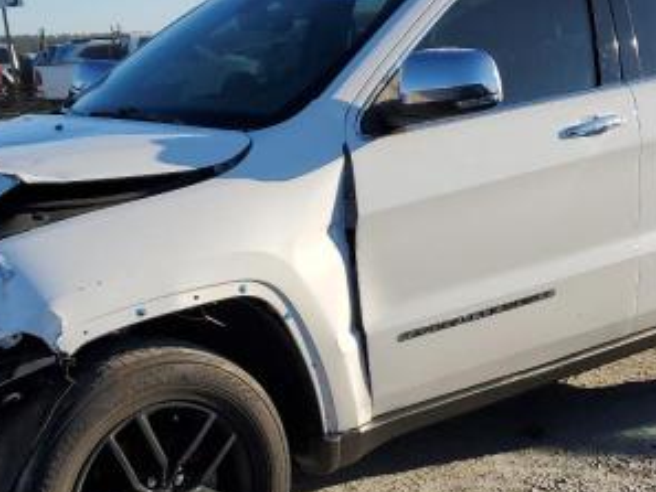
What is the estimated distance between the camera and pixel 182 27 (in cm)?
475

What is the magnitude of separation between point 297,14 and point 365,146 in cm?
85

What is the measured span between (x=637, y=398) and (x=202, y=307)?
2.60m

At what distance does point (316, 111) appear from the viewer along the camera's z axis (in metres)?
3.59

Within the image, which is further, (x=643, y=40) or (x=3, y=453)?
(x=643, y=40)

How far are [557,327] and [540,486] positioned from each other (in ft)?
2.00

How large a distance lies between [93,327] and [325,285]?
76cm

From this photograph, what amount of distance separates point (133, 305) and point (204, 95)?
1191 millimetres

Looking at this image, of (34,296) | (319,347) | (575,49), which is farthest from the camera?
(575,49)

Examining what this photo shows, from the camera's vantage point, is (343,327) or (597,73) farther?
(597,73)

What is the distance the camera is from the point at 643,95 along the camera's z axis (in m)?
4.34

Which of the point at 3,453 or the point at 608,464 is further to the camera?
the point at 608,464

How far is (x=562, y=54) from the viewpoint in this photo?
4.21m

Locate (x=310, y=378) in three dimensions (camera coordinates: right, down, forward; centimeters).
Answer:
(-5, 39, 348)

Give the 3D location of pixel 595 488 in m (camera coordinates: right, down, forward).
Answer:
(0.96, 0.87, 4.22)

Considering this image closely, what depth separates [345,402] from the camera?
11.7 ft

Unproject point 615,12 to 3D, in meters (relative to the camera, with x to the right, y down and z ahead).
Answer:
(1.05, -0.85, 4.39)

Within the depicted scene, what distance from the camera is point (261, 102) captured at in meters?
3.78

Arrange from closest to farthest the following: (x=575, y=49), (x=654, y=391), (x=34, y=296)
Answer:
1. (x=34, y=296)
2. (x=575, y=49)
3. (x=654, y=391)

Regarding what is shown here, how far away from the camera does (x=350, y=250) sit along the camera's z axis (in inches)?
139

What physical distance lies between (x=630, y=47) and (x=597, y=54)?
179 millimetres

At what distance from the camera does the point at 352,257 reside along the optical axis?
11.6 feet

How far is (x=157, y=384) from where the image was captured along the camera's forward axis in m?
3.11
